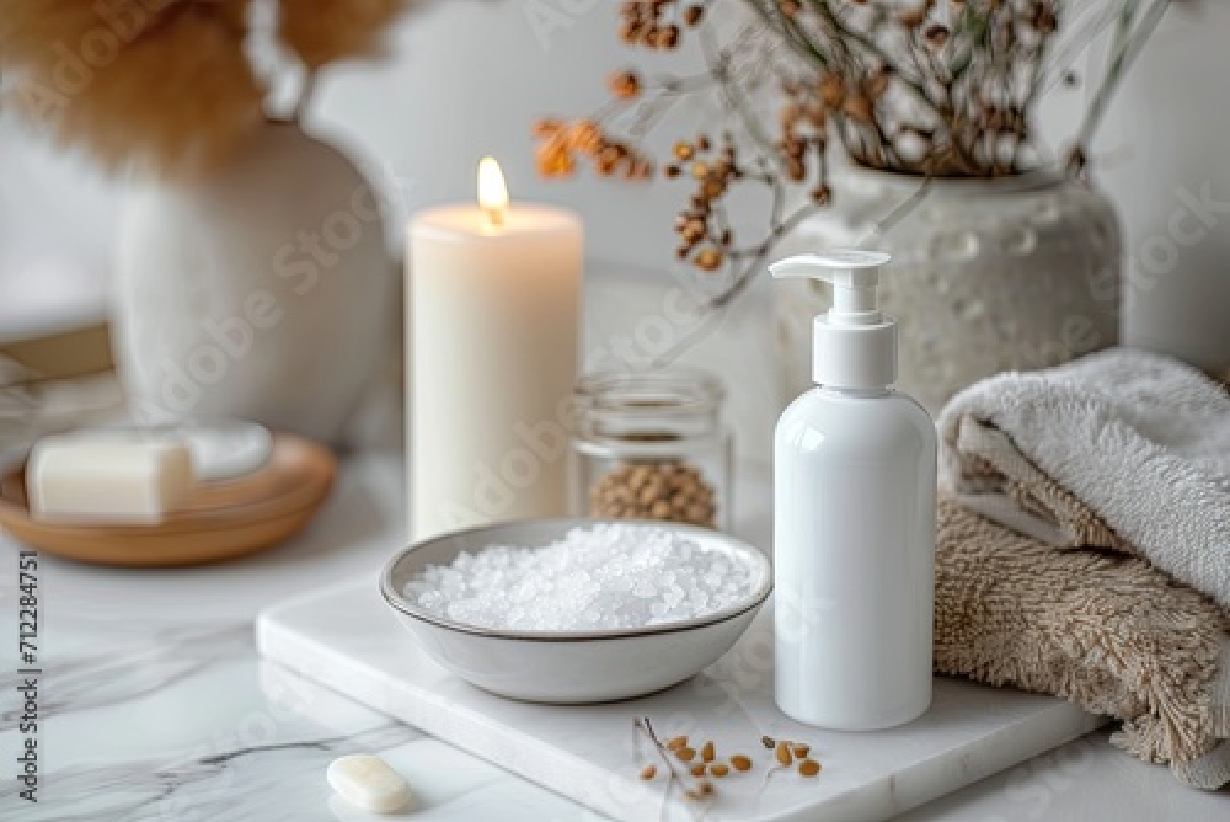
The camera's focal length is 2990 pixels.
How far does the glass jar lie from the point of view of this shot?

Around 1.37 metres.

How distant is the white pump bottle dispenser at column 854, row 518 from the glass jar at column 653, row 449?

Around 0.25 metres.

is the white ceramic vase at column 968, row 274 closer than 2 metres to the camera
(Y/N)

Y

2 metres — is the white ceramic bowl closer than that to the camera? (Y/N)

Y

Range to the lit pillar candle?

Around 1.35 metres.

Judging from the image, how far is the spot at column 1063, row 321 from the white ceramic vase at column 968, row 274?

Close to 0.05 metres.

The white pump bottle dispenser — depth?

1.14 metres or so.

